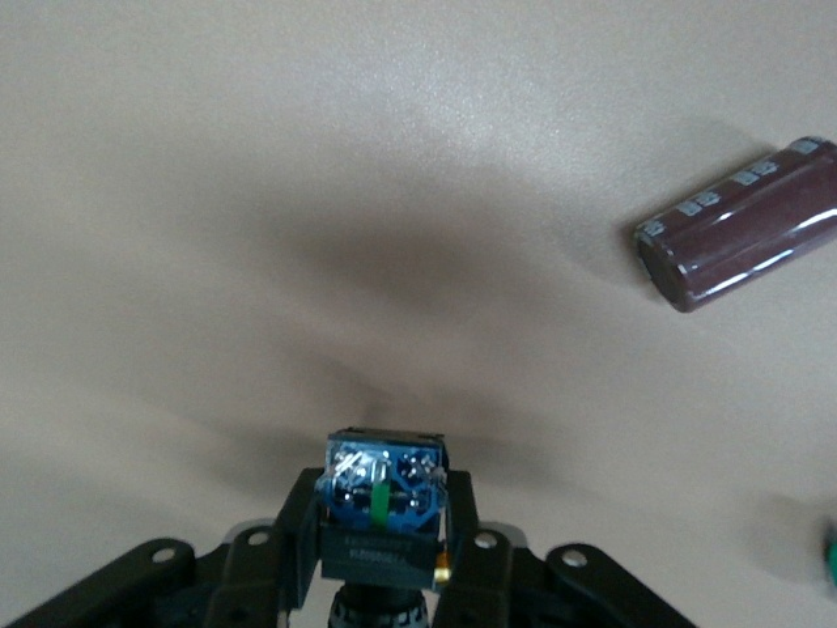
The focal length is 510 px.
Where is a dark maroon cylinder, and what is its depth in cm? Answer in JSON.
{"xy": [772, 212], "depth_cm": 13.4}
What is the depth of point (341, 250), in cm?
16.9
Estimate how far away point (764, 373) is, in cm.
17.3
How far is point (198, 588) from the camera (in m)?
0.108
